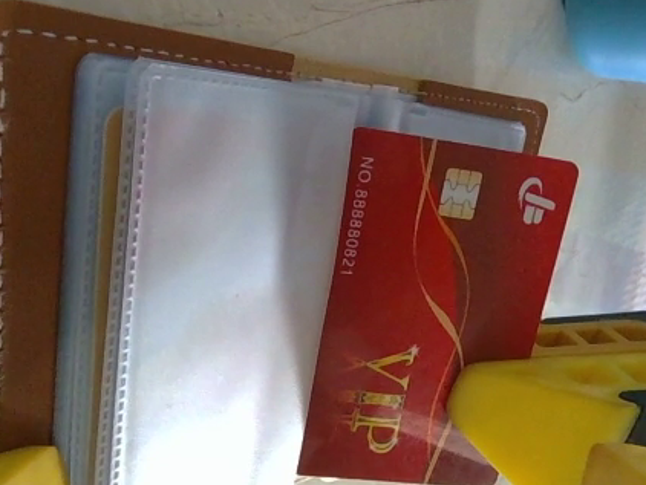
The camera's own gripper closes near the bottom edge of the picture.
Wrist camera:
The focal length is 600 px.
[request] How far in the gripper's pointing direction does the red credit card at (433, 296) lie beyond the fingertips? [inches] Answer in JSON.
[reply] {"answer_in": 2}
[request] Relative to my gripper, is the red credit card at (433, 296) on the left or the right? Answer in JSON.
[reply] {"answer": "right"}
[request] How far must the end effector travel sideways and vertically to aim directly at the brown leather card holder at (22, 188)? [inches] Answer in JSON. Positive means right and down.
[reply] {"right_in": -2, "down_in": -2}
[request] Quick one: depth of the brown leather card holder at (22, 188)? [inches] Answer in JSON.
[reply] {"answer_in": 3}
